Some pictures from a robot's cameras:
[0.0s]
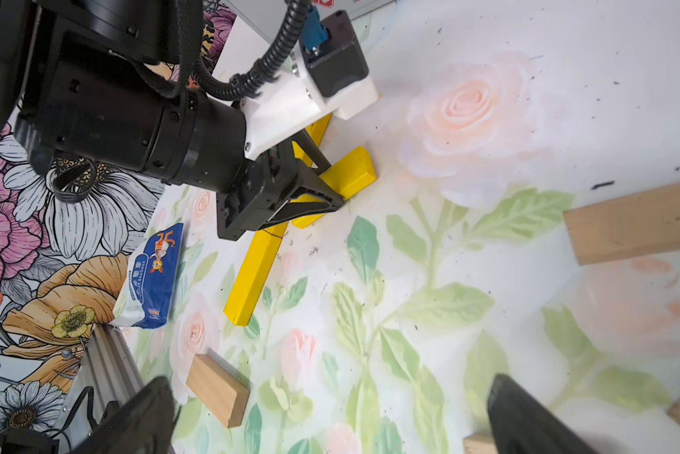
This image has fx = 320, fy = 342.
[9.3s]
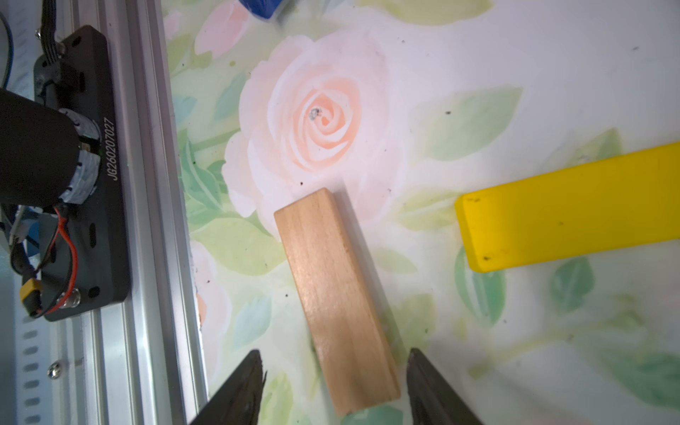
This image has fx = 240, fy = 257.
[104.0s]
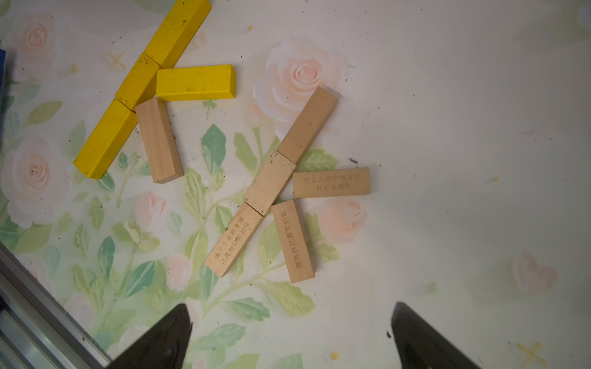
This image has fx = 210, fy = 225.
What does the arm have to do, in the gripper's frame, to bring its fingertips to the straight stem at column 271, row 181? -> 2.0 centimetres to the left, 0.1 centimetres up and 13.4 centimetres forward to get there.
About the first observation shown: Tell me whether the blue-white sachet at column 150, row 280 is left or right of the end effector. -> For the blue-white sachet at column 150, row 280, it's left.
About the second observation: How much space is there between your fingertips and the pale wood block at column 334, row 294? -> roughly 2.3 centimetres
